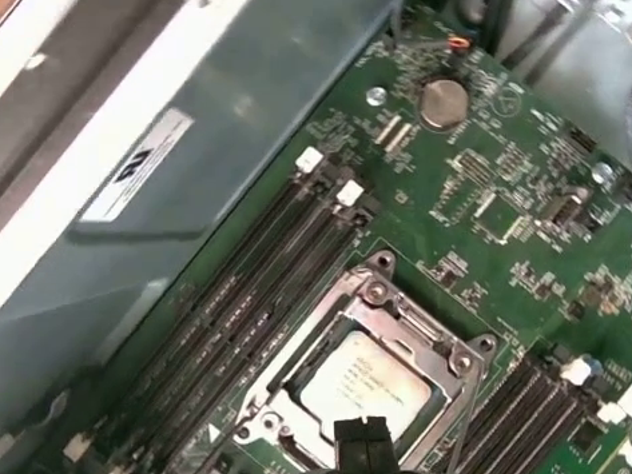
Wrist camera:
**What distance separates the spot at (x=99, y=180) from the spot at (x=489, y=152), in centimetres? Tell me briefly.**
They're about 18.1 cm apart.

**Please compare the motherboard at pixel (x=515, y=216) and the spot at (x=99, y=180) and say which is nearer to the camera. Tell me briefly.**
Pretty sure it's the spot at (x=99, y=180).

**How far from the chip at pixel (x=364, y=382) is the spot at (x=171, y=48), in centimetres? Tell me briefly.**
Roughly 17.0 cm.

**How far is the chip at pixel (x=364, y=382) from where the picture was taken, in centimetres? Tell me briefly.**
That's 21.6 cm.

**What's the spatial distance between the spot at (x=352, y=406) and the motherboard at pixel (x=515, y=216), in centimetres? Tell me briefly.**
About 10.4 cm apart.

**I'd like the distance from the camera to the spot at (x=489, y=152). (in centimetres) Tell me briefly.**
Roughly 22.2 cm.

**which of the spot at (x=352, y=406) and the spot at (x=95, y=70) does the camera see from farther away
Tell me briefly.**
It's the spot at (x=352, y=406).

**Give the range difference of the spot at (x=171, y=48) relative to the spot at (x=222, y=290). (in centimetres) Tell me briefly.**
That's about -15.0 cm.

